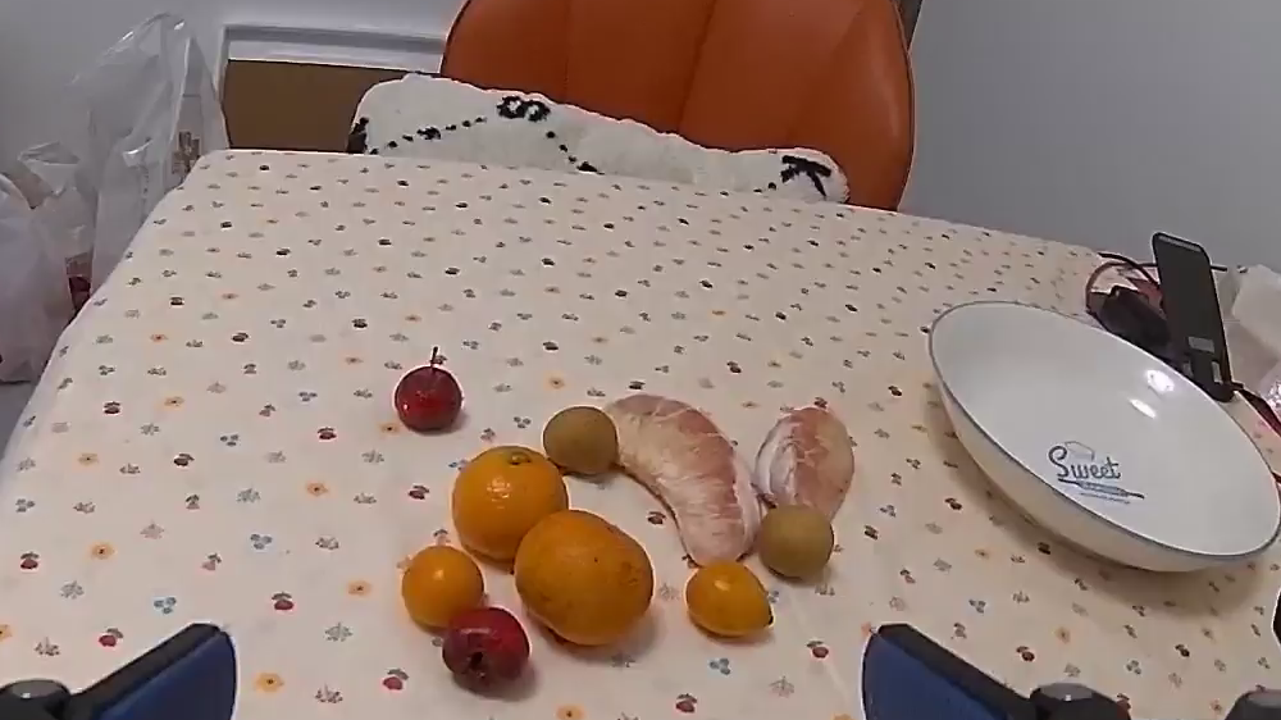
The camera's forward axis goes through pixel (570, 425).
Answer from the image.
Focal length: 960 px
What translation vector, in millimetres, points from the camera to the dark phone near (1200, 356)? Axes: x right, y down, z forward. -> [437, -36, 544]
